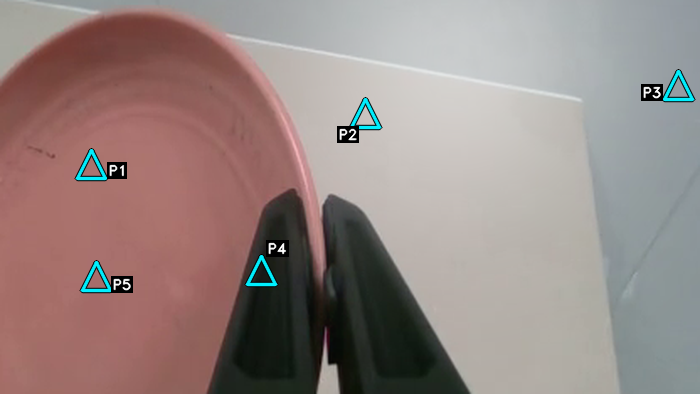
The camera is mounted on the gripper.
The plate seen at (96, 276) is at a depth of 15cm.
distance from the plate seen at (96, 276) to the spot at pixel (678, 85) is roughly 73cm
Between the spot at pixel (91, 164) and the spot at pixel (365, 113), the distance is 51cm.
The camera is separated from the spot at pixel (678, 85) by 70cm.
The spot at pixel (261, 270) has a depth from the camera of 9cm.
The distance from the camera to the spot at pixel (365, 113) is 65cm.
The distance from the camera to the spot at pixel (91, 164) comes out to 16cm.
